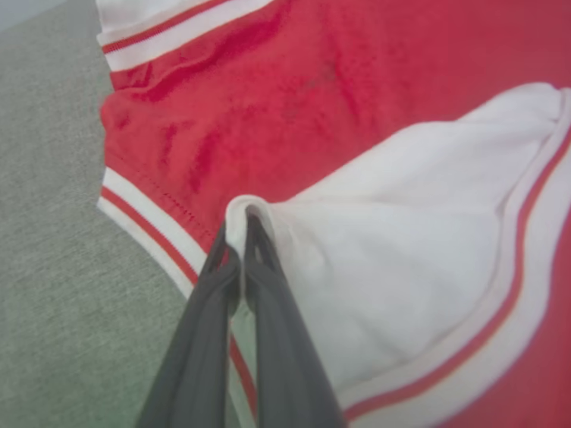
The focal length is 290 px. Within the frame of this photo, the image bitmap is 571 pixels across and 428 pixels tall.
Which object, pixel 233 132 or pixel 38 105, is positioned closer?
pixel 233 132

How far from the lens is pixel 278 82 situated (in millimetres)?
132

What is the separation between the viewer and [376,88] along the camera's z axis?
5.15 inches

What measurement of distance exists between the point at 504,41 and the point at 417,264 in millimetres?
121

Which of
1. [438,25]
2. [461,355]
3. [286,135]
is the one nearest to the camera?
[461,355]

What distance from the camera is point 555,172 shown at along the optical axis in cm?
11.7

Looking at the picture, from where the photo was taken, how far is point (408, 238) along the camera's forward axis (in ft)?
0.35

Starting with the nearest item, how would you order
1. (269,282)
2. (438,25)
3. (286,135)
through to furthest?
(269,282) → (286,135) → (438,25)

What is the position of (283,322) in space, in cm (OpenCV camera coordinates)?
(-0.1, 2.4, 6.6)

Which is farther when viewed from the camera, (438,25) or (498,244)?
(438,25)

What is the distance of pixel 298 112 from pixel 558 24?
141mm

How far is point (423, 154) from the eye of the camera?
11.6cm

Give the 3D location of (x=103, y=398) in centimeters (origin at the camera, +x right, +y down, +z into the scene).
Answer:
(-6.2, 6.3, 9.3)

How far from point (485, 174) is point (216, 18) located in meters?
0.14

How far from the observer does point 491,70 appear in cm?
13.5

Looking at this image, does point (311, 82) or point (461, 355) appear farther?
point (311, 82)

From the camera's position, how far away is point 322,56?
137 millimetres

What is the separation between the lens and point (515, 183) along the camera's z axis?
0.11 meters

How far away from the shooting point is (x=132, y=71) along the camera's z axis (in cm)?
13.0

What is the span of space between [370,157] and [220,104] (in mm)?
68

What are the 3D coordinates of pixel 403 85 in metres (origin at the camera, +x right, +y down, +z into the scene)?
(0.053, -0.058, 0.133)

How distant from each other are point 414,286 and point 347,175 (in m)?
0.05

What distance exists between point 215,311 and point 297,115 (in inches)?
3.56
